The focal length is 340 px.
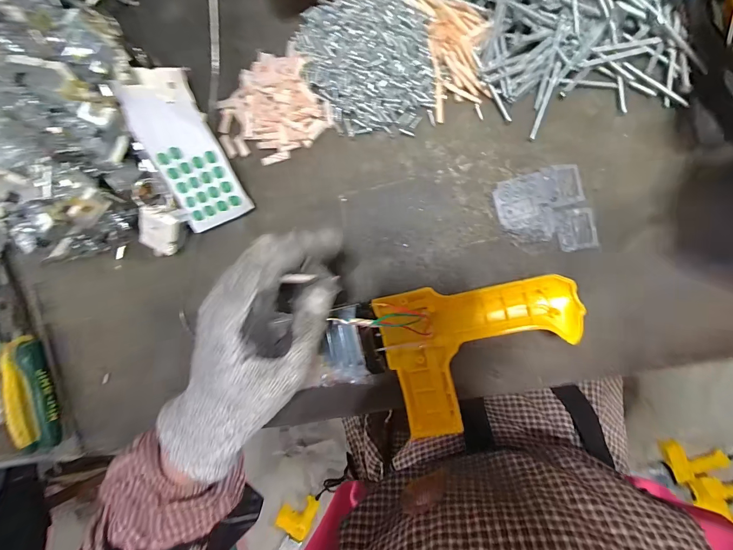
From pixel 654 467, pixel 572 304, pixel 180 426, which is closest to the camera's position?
pixel 180 426

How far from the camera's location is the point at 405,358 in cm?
30.1

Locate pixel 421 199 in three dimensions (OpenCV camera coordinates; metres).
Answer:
(0.048, -0.066, 0.296)

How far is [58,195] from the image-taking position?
0.282 m

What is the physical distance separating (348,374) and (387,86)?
242mm

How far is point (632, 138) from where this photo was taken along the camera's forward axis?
0.272m

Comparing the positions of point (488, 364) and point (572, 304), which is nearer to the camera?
point (572, 304)

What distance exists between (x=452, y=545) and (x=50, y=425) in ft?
1.277

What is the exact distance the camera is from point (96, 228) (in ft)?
0.952

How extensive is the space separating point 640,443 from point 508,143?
3.770ft

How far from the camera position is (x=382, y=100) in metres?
0.290

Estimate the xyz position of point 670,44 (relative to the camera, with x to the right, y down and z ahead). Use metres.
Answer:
(0.227, -0.172, 0.254)

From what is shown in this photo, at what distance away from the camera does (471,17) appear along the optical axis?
0.882 ft

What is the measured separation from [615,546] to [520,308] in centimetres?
16.1

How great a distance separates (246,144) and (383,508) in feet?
1.183

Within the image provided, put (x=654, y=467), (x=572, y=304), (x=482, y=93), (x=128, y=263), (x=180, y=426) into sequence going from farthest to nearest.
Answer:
(x=654, y=467)
(x=128, y=263)
(x=482, y=93)
(x=572, y=304)
(x=180, y=426)

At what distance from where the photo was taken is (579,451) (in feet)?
1.092

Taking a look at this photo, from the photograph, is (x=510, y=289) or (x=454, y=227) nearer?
(x=510, y=289)

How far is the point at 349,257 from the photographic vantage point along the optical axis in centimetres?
30.6

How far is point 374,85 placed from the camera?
28.7cm

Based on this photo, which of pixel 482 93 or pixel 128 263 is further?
pixel 128 263

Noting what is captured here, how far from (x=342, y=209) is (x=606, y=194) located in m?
0.219

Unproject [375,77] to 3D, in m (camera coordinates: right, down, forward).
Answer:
(0.007, -0.166, 0.285)
